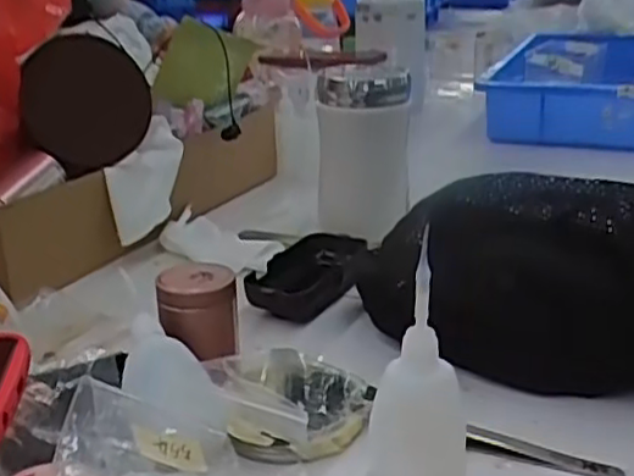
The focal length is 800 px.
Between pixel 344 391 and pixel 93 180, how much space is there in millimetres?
280

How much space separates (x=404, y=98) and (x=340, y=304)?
0.18 m

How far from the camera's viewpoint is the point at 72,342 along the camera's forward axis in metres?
0.51

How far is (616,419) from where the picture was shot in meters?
0.43

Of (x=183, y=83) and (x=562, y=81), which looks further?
(x=562, y=81)

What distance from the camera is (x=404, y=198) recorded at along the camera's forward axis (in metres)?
0.69

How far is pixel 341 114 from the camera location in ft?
2.03

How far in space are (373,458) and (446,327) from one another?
0.373 feet

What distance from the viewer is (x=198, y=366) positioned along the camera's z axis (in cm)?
40.5

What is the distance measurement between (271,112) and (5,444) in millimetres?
499

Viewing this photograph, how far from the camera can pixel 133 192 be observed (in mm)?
610

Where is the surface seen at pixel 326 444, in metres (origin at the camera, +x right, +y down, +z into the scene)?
(0.005, 0.102, 0.394)

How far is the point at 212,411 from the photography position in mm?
384

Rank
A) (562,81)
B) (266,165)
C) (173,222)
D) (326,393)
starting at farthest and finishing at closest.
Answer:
(562,81) > (266,165) > (173,222) > (326,393)

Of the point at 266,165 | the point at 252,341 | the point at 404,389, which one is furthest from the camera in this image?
the point at 266,165

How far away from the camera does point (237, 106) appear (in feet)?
2.51

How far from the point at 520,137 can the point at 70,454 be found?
767mm

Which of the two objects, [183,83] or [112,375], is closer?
[112,375]

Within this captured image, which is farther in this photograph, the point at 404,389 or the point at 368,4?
the point at 368,4

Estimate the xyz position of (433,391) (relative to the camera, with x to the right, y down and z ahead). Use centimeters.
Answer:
(5.1, 6.7, 35.1)

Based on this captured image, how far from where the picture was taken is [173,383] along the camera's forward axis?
393mm

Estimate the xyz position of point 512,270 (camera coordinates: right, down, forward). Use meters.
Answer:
(0.113, 0.019, 0.460)

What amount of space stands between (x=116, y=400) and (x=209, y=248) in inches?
12.55
